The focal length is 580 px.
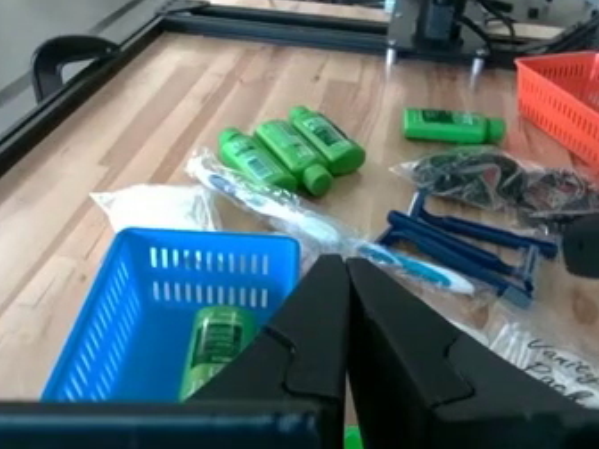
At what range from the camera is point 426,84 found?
2.264ft

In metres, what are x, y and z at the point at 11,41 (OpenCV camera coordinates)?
(-1.624, -1.031, 3.166)

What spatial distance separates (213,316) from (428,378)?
11.56 inches

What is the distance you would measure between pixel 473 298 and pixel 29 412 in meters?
0.395

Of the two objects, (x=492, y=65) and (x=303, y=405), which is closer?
(x=303, y=405)

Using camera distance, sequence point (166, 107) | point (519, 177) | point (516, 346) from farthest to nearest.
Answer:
point (166, 107) → point (519, 177) → point (516, 346)

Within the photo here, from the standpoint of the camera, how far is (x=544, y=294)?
412 millimetres

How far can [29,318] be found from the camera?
1.245ft

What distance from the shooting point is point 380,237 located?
450mm

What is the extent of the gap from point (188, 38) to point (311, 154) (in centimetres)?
38.1

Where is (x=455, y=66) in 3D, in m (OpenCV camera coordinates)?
(0.199, -0.202, 0.731)

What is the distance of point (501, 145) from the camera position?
0.575 m

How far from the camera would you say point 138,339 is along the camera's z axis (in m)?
0.358

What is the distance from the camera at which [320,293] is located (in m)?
0.087

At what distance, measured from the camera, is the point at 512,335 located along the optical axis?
0.364 metres

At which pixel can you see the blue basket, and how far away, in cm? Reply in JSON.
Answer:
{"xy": [147, 269], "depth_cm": 36.8}

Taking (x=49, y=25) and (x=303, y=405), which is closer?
(x=303, y=405)

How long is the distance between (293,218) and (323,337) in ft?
1.147
